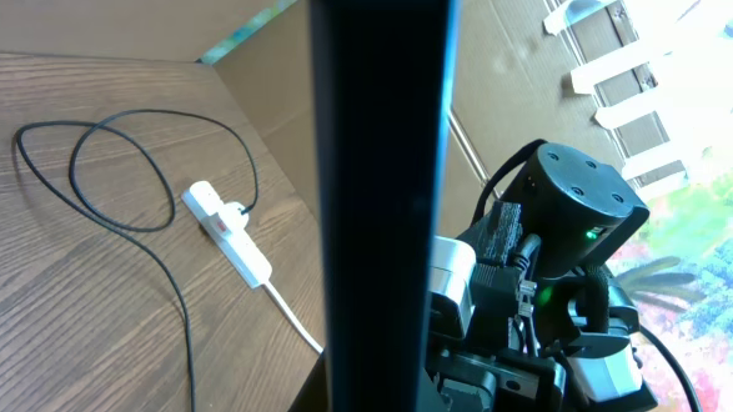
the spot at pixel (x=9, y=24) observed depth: 0.488 meters
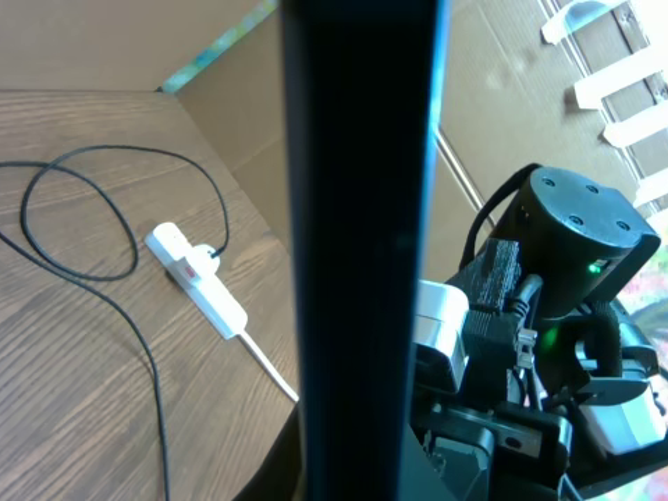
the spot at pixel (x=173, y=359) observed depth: 0.612 meters
